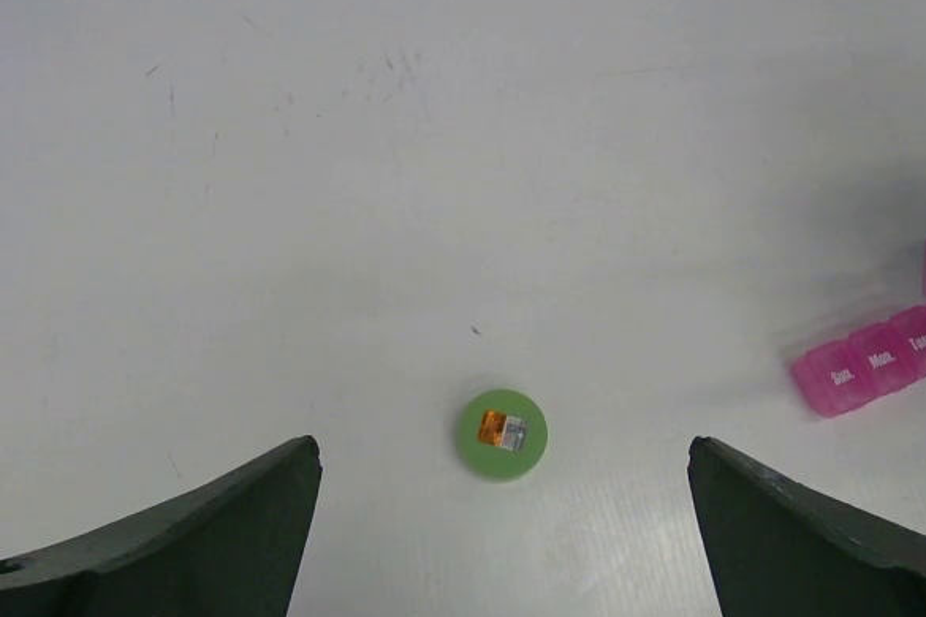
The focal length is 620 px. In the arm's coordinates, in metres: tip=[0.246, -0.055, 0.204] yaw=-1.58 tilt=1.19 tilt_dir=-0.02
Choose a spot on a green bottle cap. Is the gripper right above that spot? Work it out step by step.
Green bottle cap: at (500, 426)
Where the gripper would land: (496, 520)
Offset right in the image ≈ 0.002 m
Offset up in the image ≈ 0.049 m
Image right, in the arm's axes = (cos(yaw), sin(yaw)) = (cos(-1.58), sin(-1.58)) = (-0.009, -1.000)
Image up, in the arm's axes = (-sin(yaw), cos(yaw)) = (1.000, -0.009)
Move = offset right * image right + offset up * image up = 0.002 * (-0.009, -1.000) + 0.049 * (1.000, -0.009) = (0.049, -0.002) m
Target = tip + move = (0.246, -0.055) + (0.049, -0.002) = (0.295, -0.057) m
Length of the move = sqrt(0.049^2 + (-0.002)^2) = 0.049 m
Lined up (within 0.02 m)? 0.049 >= 0.02, so no
